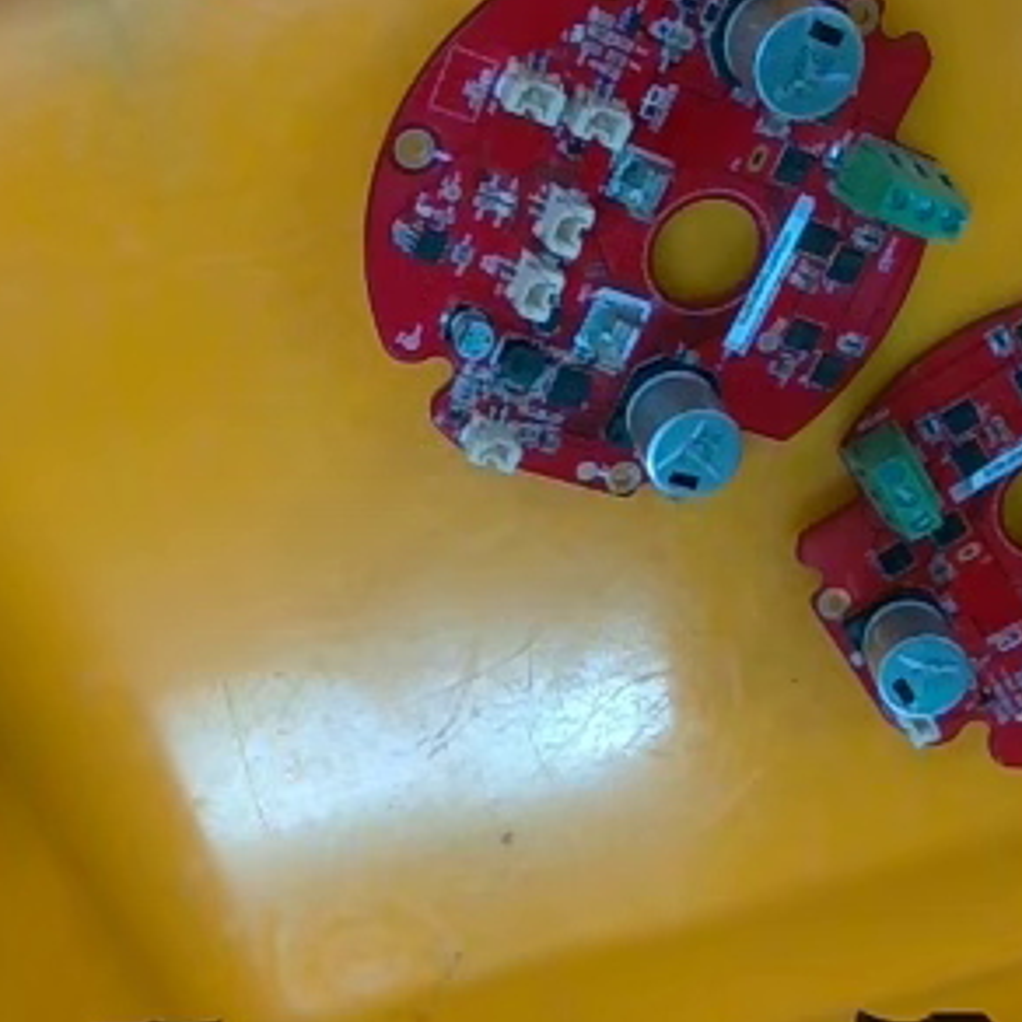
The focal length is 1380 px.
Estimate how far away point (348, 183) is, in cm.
21.8
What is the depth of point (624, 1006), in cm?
30.2
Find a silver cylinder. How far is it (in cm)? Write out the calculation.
Pixel: (680, 435)
Edges: (648, 378), (717, 492)
Size in the image = √((717 - 648)² + (492 - 378)²) = 133 px
True size ≈ 2.1 cm
Distance from the camera = focal length · true size / size in the image = 1380 · 2.1 / 133 = 21.8 cm
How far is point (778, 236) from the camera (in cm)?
22.0
